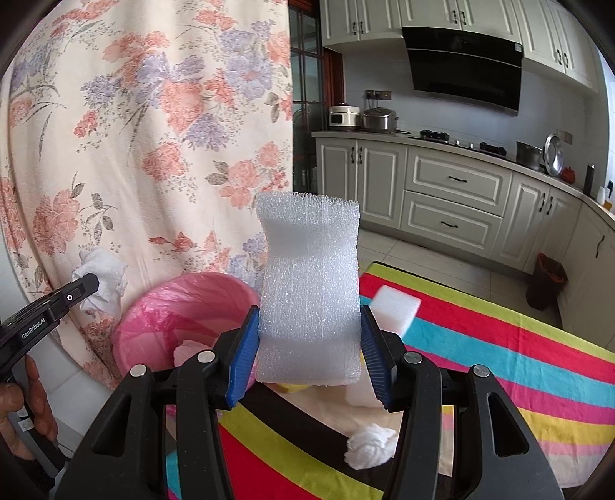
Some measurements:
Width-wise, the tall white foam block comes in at 4.8 cm.
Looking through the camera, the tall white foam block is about 11.4 cm away.
